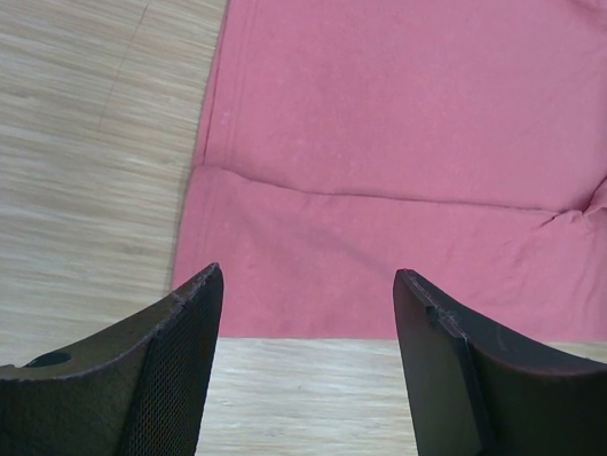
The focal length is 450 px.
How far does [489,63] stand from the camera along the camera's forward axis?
1.381ft

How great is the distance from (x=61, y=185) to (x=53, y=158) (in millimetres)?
19

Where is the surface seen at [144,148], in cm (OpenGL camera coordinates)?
(-11.5, 5.8, -33.0)

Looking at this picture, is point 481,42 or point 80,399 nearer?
point 80,399

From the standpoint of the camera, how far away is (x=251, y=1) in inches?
13.99

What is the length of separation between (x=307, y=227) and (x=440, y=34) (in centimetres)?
22.0

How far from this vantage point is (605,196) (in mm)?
454

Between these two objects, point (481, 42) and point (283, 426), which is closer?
point (283, 426)

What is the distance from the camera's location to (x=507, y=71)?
42.7 cm

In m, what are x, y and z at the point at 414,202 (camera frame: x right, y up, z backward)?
(0.097, 0.023, -0.391)

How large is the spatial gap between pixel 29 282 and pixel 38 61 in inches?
5.95

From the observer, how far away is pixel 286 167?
36.0 centimetres

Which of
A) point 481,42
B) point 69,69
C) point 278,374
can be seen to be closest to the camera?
point 69,69

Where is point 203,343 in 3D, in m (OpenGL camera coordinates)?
(-0.026, -0.030, -0.121)

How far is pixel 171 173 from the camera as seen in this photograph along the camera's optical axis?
0.335 metres

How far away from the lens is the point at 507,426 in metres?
0.064

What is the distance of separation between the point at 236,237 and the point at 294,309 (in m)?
0.074

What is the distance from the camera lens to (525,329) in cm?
42.4

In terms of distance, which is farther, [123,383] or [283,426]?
[283,426]

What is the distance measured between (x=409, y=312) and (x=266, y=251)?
238 millimetres

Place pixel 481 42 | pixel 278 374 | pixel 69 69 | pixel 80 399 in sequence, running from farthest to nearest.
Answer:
1. pixel 481 42
2. pixel 278 374
3. pixel 69 69
4. pixel 80 399

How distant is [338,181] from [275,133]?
2.55 inches

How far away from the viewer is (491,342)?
0.080 metres
